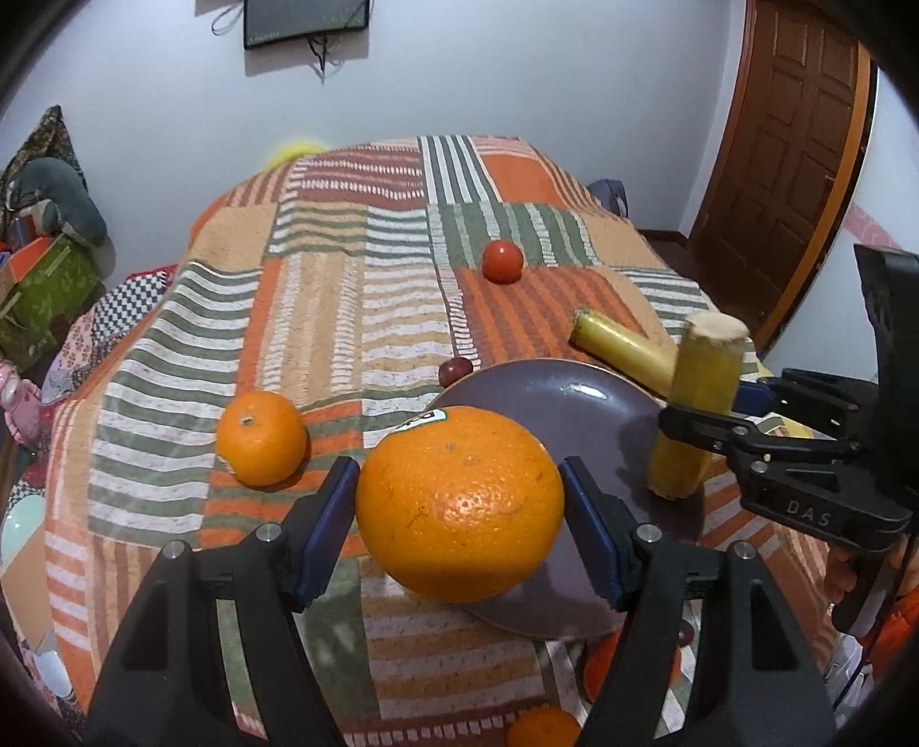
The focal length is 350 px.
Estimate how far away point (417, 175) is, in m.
0.48
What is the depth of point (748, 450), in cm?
10.5
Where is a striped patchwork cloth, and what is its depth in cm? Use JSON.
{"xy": [322, 299], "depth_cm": 31.3}
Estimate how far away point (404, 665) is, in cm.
12.9
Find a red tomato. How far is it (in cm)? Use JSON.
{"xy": [501, 262], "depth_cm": 36.1}
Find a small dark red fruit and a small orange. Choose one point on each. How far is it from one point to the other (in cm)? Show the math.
Small dark red fruit: pixel (456, 370), depth ≈ 25.7 cm
Small orange: pixel (262, 436), depth ≈ 18.7 cm
Difference in the image plane ≈ 12.3 cm
Depth difference = 25.7 − 18.7 = 7.0 cm
Distance = √(difference in the image plane² + depth difference²) = √(12.3² + 7.0²) = 14.2 cm
